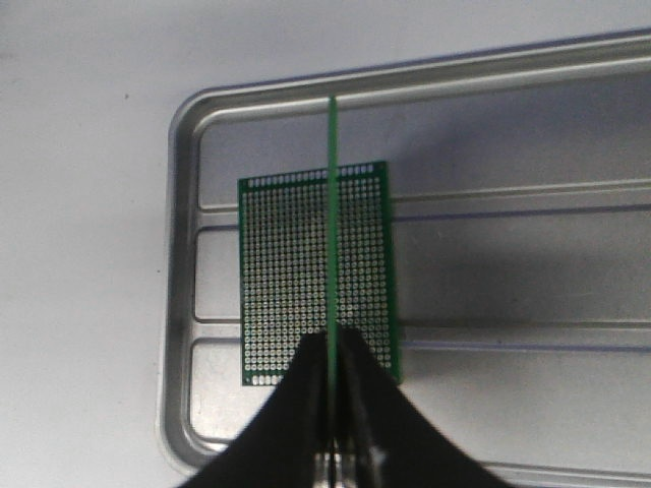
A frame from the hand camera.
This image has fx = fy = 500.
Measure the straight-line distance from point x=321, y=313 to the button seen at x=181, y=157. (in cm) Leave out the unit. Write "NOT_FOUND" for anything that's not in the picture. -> NOT_FOUND
Measure how far point x=524, y=375 and point x=637, y=393 are from each other. (in cm) Leave out the unit. -> 3.3
Work out how far point x=460, y=100 is from the camera's viewpoint. (in cm) Leave out the unit. -> 18.4
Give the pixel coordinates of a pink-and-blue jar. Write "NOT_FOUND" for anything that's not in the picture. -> NOT_FOUND
Where in the image do you see the grey ribbed tray, and how far from the camera (in cm)? Write "NOT_FOUND" for anything that's not in the picture. -> x=178, y=306, 20.2cm
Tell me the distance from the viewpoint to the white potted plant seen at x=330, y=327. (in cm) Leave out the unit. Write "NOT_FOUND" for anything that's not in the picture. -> NOT_FOUND
Give a pixel on a green perforated circuit board, and its distance along the optical axis in cm. Write "NOT_FOUND" for anything that's not in the picture. -> x=361, y=244, 18.5cm
